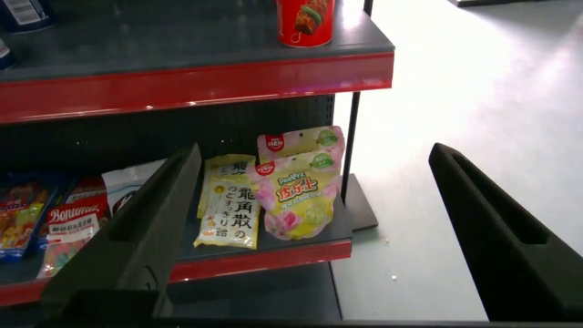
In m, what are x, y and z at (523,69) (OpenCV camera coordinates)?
(1.634, -0.667, 2.131)

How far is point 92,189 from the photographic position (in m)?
0.732

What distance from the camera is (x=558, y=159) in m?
1.546

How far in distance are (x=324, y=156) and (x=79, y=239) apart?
0.536m

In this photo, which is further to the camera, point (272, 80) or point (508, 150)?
point (508, 150)

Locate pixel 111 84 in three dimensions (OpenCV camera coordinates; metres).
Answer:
(-0.189, -0.083, 0.311)

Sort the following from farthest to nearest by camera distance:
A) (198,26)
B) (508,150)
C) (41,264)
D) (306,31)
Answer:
(508,150) > (41,264) > (198,26) > (306,31)

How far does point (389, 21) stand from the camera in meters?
2.725

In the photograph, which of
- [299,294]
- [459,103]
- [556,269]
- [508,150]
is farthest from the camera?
[459,103]

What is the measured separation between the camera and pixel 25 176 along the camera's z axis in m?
0.739

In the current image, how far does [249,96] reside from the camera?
33.1 cm

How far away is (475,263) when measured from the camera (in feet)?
0.326

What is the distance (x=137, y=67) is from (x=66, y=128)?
53.4 centimetres

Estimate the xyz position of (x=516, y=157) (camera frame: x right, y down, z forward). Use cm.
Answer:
(116.4, -3.4, 155.9)

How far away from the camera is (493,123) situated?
1.746 m

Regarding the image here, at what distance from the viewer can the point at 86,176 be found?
78.3 centimetres

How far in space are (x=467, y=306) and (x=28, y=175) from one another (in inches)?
52.91

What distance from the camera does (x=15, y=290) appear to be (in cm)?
59.4

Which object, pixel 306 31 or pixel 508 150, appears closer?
pixel 306 31

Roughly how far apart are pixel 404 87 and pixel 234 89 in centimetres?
190.7

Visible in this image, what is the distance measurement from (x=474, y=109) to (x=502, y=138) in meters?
0.262

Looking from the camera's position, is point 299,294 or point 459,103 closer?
point 299,294

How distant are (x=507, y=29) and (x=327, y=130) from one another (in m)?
2.842
